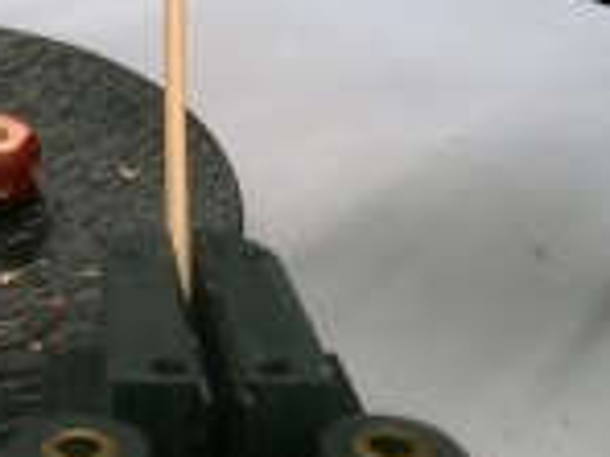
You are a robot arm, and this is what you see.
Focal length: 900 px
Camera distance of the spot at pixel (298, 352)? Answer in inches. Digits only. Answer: 3.2
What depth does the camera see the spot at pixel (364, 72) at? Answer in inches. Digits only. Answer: 16.0
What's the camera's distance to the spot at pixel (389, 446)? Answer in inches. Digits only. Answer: 3.0
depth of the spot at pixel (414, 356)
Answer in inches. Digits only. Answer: 10.4
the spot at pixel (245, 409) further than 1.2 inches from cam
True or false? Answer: true
